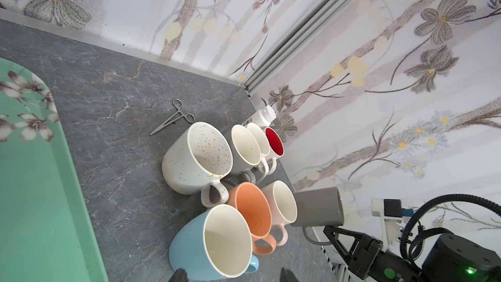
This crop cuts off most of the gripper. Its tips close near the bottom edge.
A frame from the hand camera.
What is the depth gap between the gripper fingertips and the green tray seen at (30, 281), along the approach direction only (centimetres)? 5.7 cm.
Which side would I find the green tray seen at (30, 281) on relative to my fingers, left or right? Left.
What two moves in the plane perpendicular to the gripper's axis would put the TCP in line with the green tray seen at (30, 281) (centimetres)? Left 19.1 cm; down 8.2 cm.
